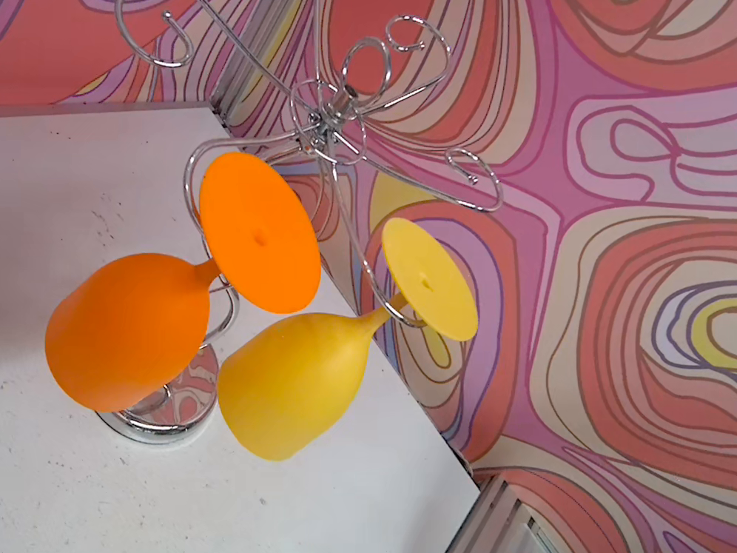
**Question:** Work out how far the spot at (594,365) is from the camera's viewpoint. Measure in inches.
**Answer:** 27.0 inches

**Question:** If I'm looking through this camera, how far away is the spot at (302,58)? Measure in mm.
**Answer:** 799 millimeters

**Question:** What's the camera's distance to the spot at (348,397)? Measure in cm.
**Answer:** 32.5 centimeters

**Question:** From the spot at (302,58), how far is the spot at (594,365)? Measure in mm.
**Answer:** 582 millimeters

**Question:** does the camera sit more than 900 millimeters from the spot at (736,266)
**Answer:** No

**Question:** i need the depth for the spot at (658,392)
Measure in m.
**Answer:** 0.660 meters

